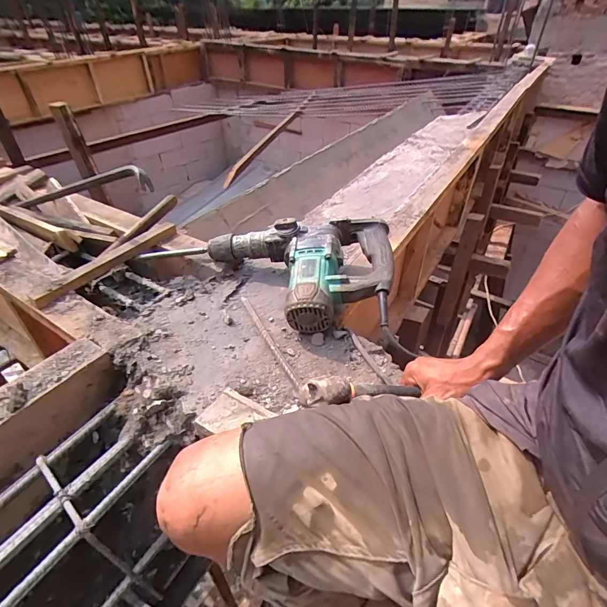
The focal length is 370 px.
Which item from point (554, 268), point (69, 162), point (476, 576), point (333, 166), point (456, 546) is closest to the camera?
point (476, 576)

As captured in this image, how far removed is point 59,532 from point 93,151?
246.1cm

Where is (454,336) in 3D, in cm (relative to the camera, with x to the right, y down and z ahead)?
(105.7, 23.0, 260.0)

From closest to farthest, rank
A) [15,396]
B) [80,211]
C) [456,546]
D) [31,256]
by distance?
1. [456,546]
2. [15,396]
3. [31,256]
4. [80,211]

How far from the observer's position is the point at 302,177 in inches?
57.05

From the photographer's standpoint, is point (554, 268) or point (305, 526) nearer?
point (305, 526)

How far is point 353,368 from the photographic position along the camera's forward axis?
596 mm

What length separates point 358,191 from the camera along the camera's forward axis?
108.7 cm

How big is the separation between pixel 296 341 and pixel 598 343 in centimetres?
44.2

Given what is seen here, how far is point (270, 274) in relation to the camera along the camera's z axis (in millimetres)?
783

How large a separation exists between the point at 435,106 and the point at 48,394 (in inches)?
103.54

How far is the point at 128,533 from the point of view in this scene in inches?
25.36

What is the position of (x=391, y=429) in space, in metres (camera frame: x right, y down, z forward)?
(0.087, 0.123, 0.366)

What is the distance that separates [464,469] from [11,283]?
0.830 m

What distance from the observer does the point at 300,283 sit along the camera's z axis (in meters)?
0.615

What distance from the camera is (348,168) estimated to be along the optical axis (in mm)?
1621

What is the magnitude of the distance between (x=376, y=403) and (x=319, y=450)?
0.085 m

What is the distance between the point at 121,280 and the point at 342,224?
1.834 feet

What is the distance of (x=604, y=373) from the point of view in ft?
0.833

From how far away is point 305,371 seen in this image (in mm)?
584

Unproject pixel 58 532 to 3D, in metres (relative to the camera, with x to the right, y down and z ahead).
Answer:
(-0.366, 0.343, 0.556)

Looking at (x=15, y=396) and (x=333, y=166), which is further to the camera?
(x=333, y=166)

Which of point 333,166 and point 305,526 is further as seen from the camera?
point 333,166
